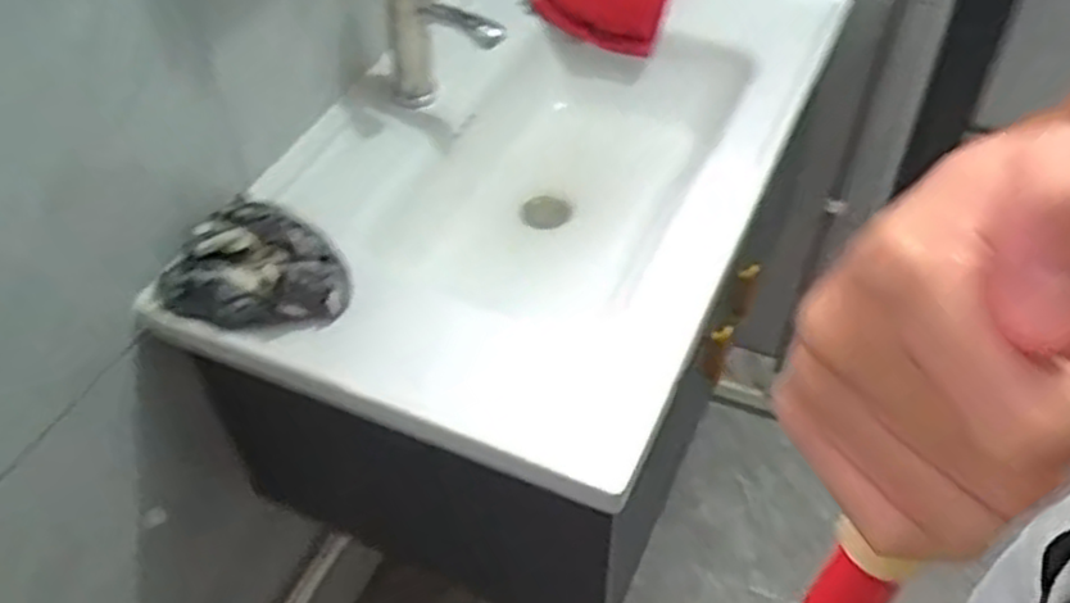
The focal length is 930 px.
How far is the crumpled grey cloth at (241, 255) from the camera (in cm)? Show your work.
Opposite edges: (156, 280), (350, 280)
True span ~ 17.8 cm
Apparent span = 350 - 156 = 194 px
Distance = focal length * true span / apparent span = 930 * 17.8 / 194 = 85.3 cm
